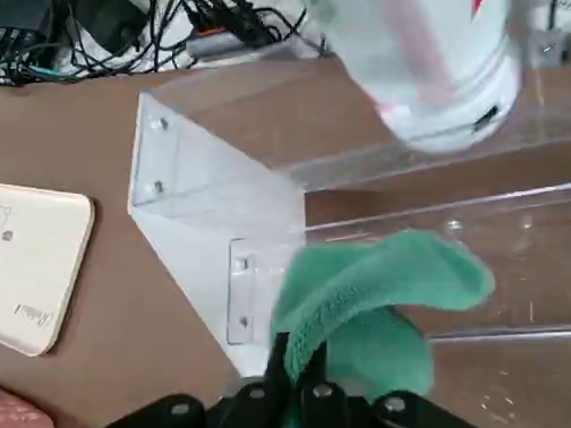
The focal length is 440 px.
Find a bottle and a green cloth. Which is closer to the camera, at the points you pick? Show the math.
Bottle: at (408, 2), depth ≈ 11.6 cm
Green cloth: at (342, 287), depth ≈ 14.2 cm
Depths: 11.6 < 14.2
Closer: bottle
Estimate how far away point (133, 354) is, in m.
0.506
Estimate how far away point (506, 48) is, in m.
0.165
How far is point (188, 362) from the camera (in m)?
0.470
